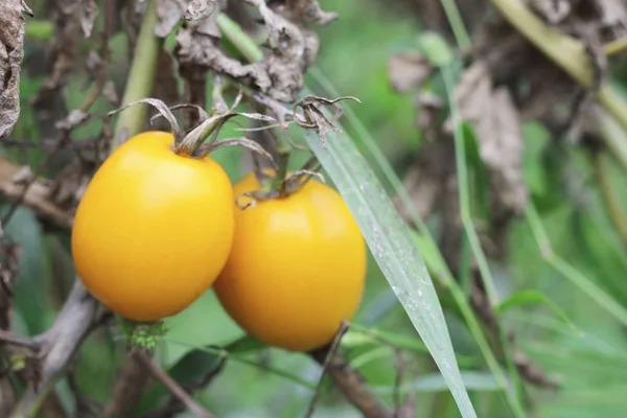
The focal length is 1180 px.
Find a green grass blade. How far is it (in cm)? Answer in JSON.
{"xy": [535, 299], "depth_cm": 50.6}
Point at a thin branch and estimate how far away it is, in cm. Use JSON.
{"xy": [61, 345], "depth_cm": 41.2}
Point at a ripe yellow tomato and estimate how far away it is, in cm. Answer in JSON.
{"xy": [152, 228], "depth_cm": 38.7}
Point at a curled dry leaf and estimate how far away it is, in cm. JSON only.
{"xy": [494, 138], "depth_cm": 60.1}
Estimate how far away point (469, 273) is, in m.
0.590
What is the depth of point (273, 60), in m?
0.440
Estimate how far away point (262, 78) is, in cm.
43.4
